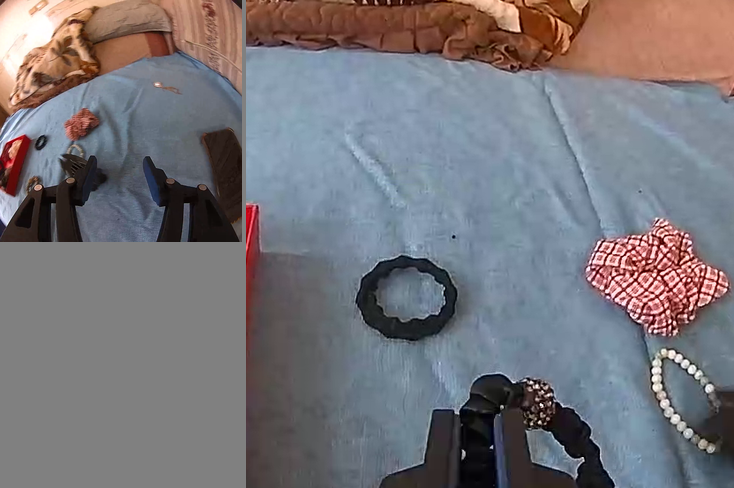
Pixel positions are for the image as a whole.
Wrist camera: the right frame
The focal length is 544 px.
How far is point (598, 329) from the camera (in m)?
0.32
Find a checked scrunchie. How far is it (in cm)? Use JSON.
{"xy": [653, 276], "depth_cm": 32.8}
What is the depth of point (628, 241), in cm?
34.8
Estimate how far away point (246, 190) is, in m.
0.33
